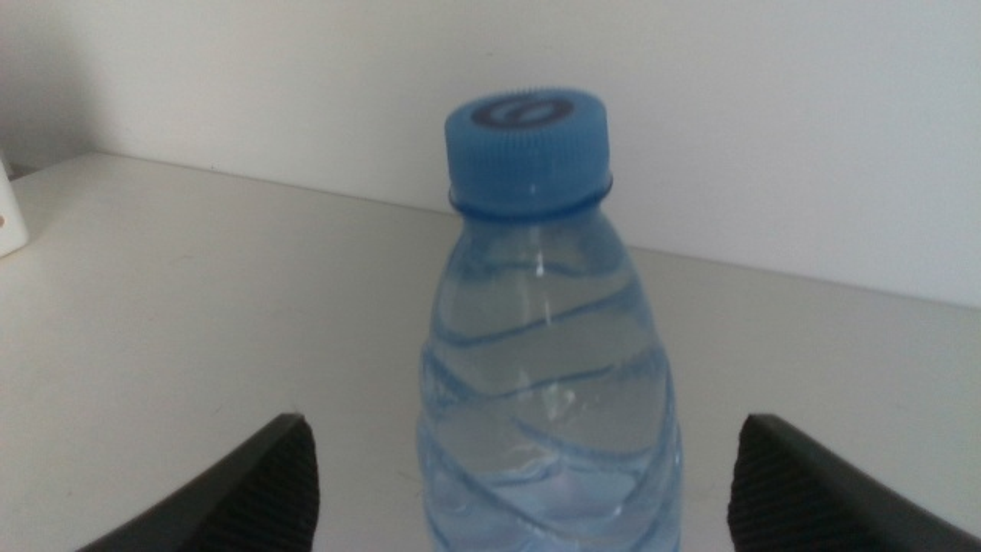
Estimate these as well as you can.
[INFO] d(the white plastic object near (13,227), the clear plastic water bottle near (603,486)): 0.455 meters
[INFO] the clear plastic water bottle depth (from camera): 0.262 meters
